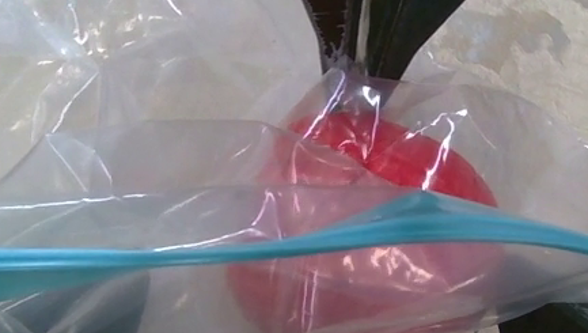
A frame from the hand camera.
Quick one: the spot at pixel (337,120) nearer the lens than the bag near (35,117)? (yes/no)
Yes
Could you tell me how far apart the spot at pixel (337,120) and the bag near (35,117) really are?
12 centimeters
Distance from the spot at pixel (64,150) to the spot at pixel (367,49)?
11 centimeters
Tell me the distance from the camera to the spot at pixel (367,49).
12 centimeters
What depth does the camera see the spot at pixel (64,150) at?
19 centimeters
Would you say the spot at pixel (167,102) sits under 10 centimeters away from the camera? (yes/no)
No
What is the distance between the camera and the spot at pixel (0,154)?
20 centimeters
